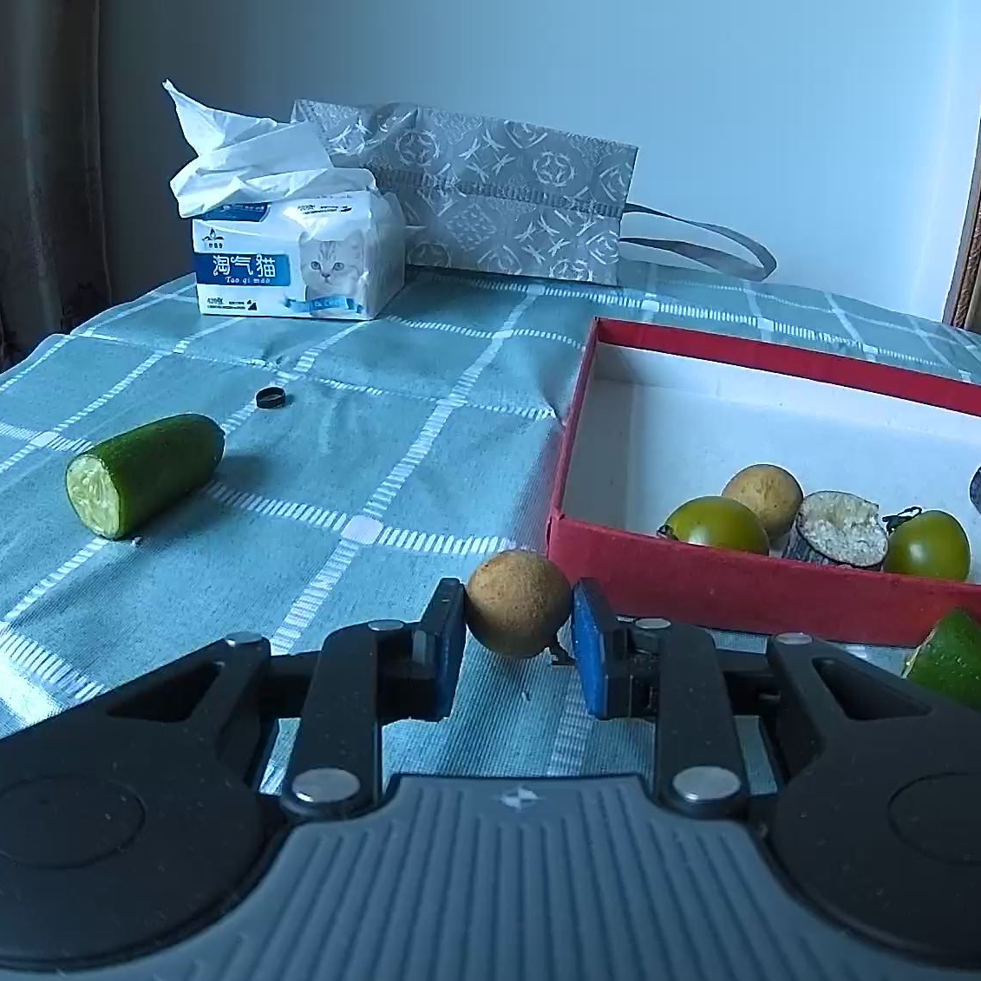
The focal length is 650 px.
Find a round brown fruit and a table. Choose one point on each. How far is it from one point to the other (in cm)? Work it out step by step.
Round brown fruit: pixel (519, 601), depth ~ 13.3 cm
Table: pixel (352, 426), depth ~ 29.2 cm
Difference in the image plane ~ 8.6 cm
Depth difference = 29.2 - 13.3 = 15.9 cm
Distance = sqrt(difference in the image plane**2 + depth difference**2) = sqrt(8.6**2 + 15.9**2) = 18.1 cm
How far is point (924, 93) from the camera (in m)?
0.599
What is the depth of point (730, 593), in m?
0.183
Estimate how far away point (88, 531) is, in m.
0.205
